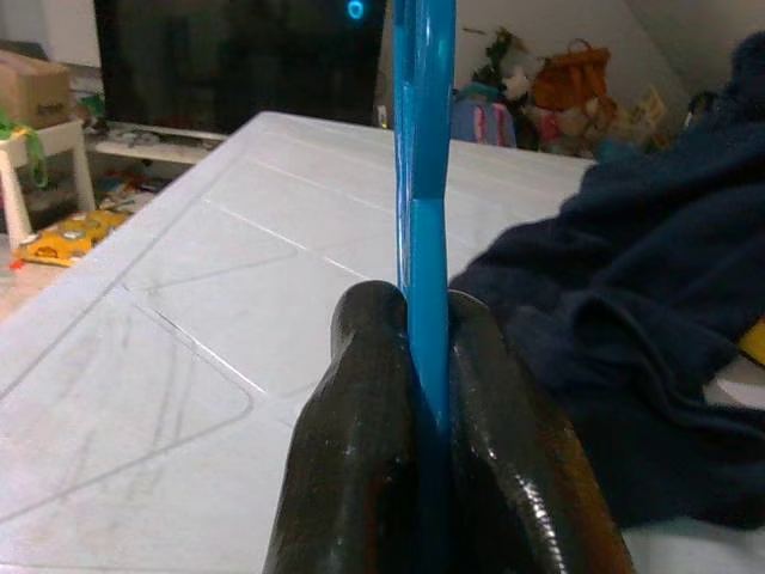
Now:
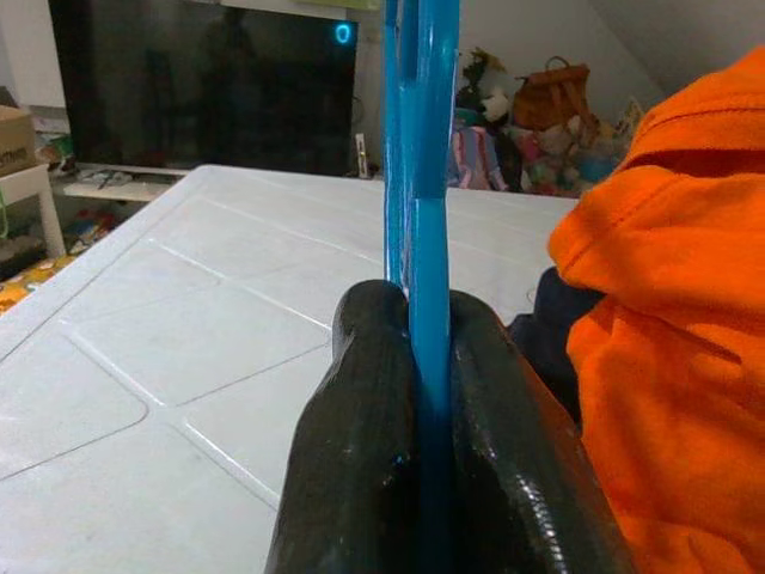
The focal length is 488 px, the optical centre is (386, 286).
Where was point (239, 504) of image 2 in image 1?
hidden
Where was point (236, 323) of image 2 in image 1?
[337, 214]
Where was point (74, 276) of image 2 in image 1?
[196, 176]
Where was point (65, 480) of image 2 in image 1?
[255, 281]
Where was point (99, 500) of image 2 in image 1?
[284, 292]
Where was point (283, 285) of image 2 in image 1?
[364, 195]
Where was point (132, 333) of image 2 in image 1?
[260, 212]
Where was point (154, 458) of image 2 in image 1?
[311, 277]
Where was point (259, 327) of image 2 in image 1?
[356, 217]
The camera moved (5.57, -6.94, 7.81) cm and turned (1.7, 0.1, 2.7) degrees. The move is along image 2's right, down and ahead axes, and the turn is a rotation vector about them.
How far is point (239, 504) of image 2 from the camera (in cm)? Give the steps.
Same point in image 1: hidden, so can't triangulate
Depth by eye ~ 19.4 cm
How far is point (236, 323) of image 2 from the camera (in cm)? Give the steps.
Same point in image 1: (337, 214)
Lens distortion: small
Corrected for the turn = (337, 214) rotated by (-1.7, -0.1, -2.7) degrees = (333, 231)
Shift in x = 333 - 236 = 97 px
Pixels from centre = 333 - 386 = -53 px
Depth = (focal length * move right - pixels from centre * move ahead) / shift = (488 * 5.57 - (-53) * 7.81) / 97 = (2718.16 - (-413.93)) / 97 = 3132.09 / 97 = 32.3 cm
